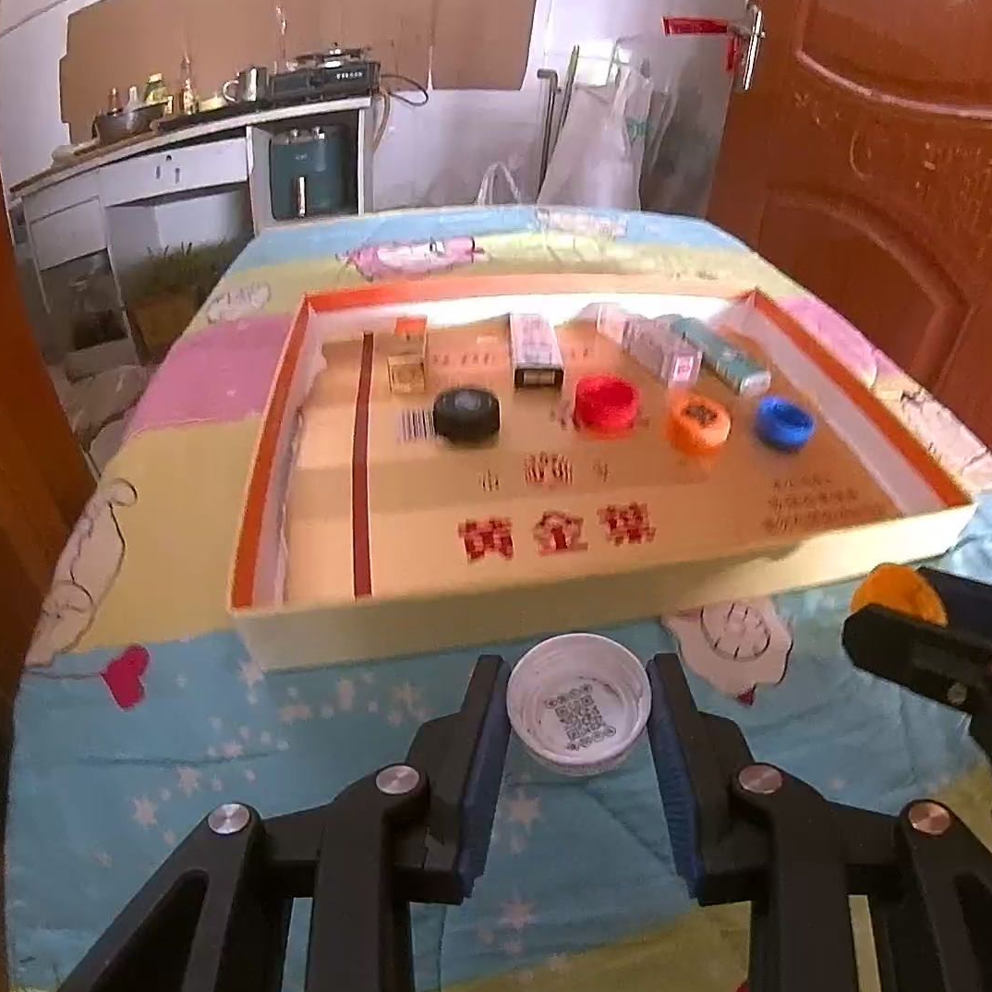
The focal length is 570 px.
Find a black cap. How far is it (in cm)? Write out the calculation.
Pixel: (465, 415)
Endpoints: (433, 415), (500, 415)
Apparent size = 500 − 433 = 67 px
Physical size ≈ 2.9 cm
Depth = focal length × physical size / apparent size = 570 × 2.9 / 67 = 24.7 cm
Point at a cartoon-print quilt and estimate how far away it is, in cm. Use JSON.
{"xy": [578, 961], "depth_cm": 11.5}
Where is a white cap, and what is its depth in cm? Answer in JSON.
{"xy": [578, 689], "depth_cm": 12.0}
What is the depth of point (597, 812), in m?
0.147
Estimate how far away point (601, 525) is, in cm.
22.3
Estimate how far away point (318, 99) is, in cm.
106.0
